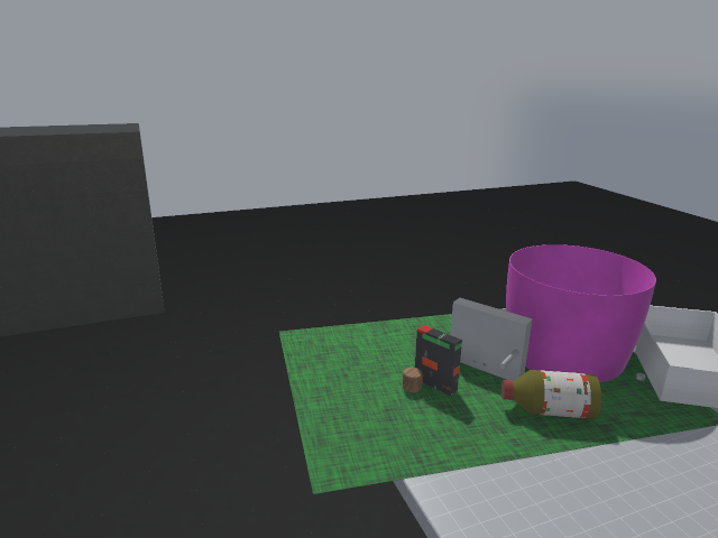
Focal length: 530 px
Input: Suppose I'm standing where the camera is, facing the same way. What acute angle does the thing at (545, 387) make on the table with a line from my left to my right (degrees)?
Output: approximately 7°
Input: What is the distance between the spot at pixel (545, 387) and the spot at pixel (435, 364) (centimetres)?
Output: approximately 17.1cm
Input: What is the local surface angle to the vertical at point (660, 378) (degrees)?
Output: approximately 1°
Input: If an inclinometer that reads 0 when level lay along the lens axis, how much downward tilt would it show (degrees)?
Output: approximately 22°
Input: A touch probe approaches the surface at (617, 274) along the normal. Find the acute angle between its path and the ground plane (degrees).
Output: approximately 2°
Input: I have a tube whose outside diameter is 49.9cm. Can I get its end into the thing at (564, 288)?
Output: no
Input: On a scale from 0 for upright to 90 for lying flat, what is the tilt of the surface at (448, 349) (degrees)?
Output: approximately 1°
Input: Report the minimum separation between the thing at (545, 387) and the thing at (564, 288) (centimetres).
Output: approximately 4.7cm
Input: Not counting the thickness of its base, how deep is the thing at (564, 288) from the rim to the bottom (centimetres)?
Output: approximately 16.4cm
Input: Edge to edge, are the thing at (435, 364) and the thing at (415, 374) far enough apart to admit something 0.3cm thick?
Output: yes
